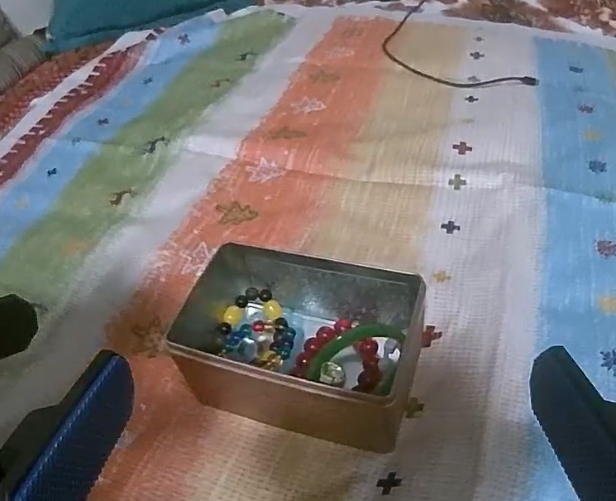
The distance from the camera to point <399, 32> is 705 mm.
The distance from the camera to point <362, 95> is 590 mm.
The distance from the camera to point <198, 370> is 296 mm.
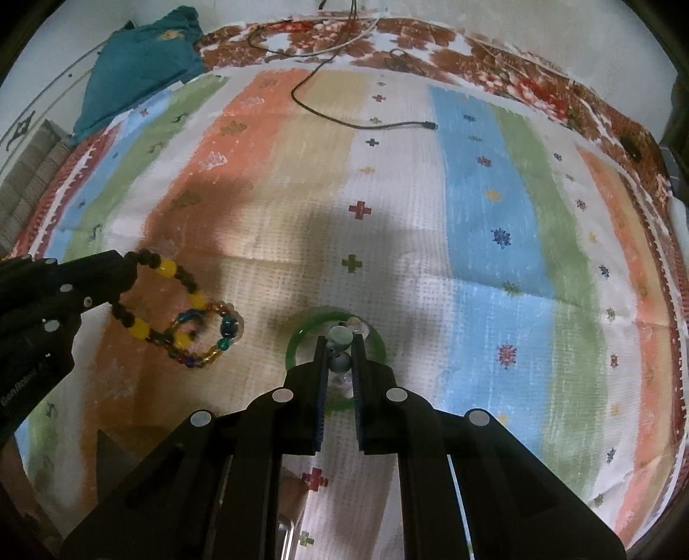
The distance from the camera to point <393, 215> is 235 mm.
The distance from the camera to point <323, 267> is 214 mm.
The distance from the camera to point <154, 231> is 228 mm.
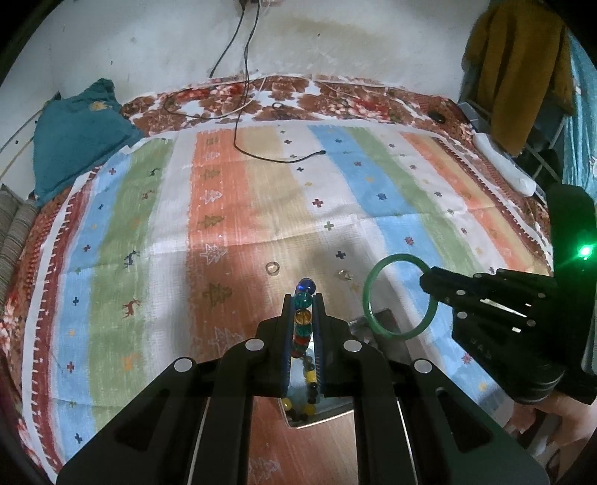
The distance from the camera to point <211, 312> is 269 mm.
The distance from the camera to point <343, 75> is 803 mm.
The distance from the camera to point <433, 273> is 172 mm.
